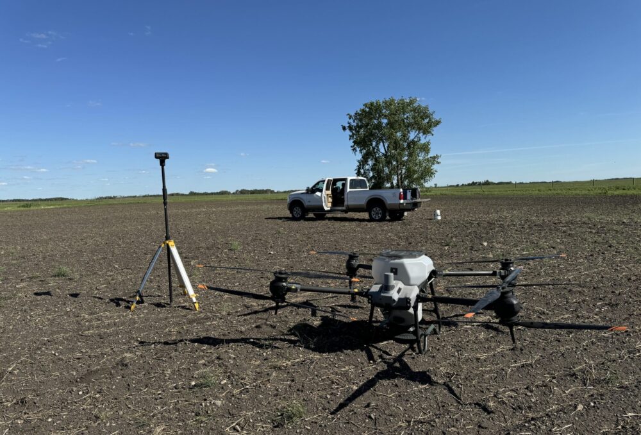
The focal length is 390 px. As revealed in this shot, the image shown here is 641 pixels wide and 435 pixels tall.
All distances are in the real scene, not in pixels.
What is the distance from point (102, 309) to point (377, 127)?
147 ft

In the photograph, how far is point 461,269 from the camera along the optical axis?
8.89 metres

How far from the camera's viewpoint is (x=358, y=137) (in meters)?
48.9

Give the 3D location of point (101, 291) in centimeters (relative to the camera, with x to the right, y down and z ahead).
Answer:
(-419, 142, 748)

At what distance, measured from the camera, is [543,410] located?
3332 millimetres

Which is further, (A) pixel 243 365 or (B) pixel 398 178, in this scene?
(B) pixel 398 178

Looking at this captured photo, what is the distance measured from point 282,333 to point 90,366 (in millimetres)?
2199

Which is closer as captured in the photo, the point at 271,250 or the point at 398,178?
the point at 271,250

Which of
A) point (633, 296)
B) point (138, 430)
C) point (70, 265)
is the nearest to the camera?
point (138, 430)

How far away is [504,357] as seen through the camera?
4254 millimetres

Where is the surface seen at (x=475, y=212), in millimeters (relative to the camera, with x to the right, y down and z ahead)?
(9632, -299, 24312)

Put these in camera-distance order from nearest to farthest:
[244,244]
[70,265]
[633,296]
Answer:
[633,296] < [70,265] < [244,244]

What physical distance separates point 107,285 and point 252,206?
34207mm

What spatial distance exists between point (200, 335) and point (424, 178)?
152ft

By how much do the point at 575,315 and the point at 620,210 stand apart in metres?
20.0

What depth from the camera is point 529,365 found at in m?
4.07

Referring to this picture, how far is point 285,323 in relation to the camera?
5.44m

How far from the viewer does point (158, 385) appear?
12.8ft

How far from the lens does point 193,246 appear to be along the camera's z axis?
1324 cm

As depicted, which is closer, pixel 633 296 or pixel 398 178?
pixel 633 296

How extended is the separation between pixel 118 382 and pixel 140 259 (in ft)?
24.8

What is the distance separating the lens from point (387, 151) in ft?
157

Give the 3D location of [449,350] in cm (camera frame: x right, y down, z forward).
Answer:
(147, 152, 446)
